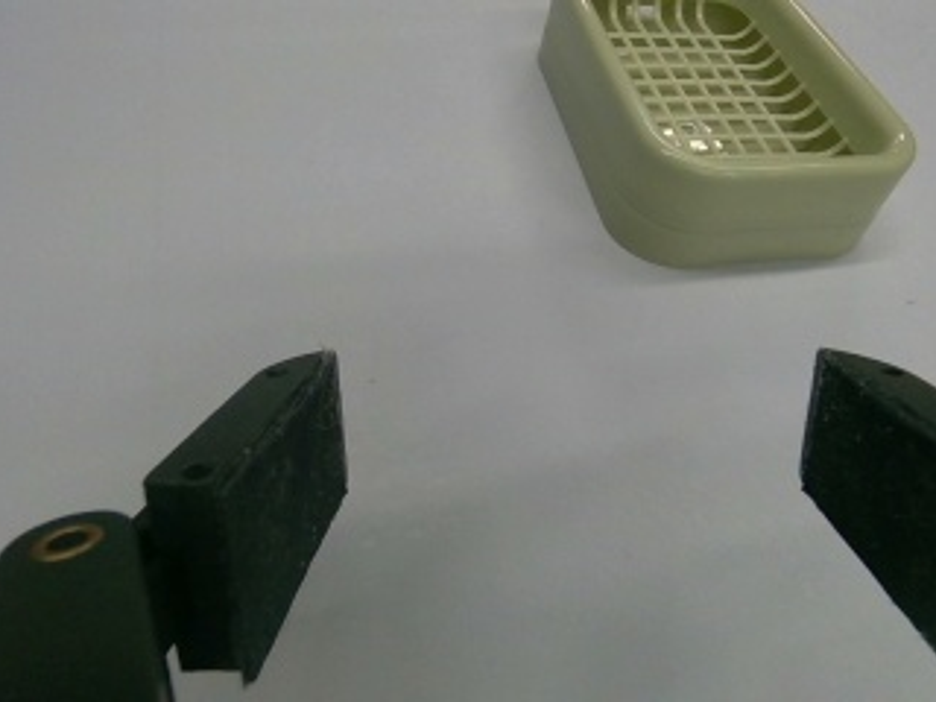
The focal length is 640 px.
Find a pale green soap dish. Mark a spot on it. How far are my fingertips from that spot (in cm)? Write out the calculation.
Where the fingertips would meet: at (566, 387), depth ≈ 11.2 cm
Pale green soap dish: at (744, 141), depth ≈ 19.4 cm
Ahead = object depth - fingertip depth = 19.4 - 11.2 = 8.2 cm
Right of the fingertips ≈ 6.3 cm
Down from the fingertips ≈ -7.1 cm
Straight-line distance = √(ahead² + right² + down²) = √(8.2² + 6.3² + (-7.1)²) = 12.5 cm
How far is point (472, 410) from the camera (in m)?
0.14
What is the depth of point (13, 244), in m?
0.16
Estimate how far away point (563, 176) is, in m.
0.20
